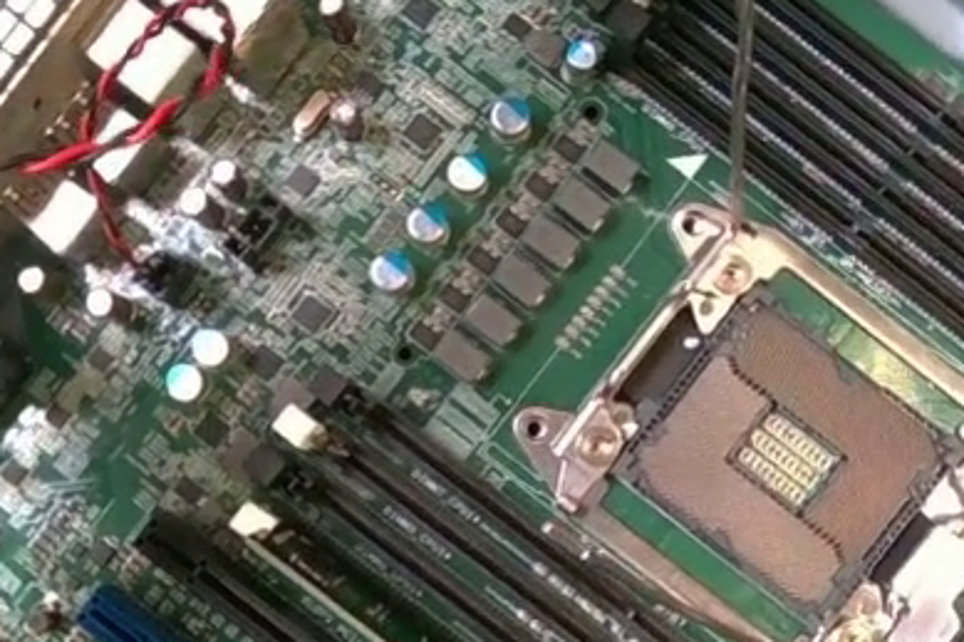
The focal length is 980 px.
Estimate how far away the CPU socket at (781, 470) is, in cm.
21.5
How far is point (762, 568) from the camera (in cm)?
21.2
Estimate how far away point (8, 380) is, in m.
0.21
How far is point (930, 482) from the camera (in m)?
0.21
